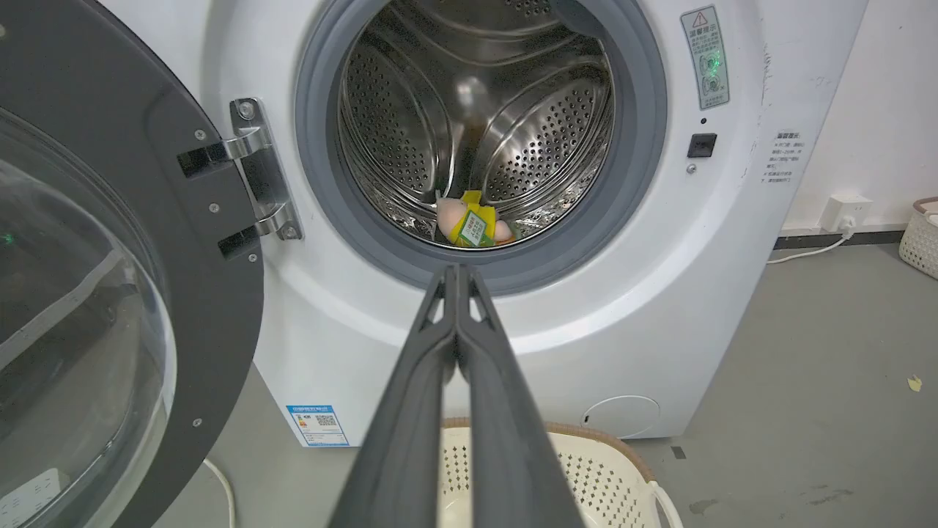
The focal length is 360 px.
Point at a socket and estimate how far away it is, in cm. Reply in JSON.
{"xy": [845, 204], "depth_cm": 87.2}
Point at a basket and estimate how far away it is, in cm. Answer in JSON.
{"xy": [610, 479], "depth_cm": 44.4}
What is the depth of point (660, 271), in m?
0.390
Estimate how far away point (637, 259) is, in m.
0.392
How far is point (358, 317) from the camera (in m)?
0.435
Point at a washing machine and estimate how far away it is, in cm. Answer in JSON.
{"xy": [242, 138], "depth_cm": 30.6}
